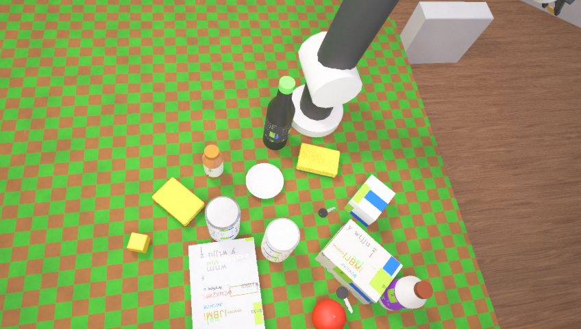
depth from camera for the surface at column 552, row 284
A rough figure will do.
1715 mm
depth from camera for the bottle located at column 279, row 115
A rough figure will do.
739 mm
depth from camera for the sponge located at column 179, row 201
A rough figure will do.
762 mm
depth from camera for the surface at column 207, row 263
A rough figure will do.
721 mm
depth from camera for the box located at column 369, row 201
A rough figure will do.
789 mm
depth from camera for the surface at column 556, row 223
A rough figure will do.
1856 mm
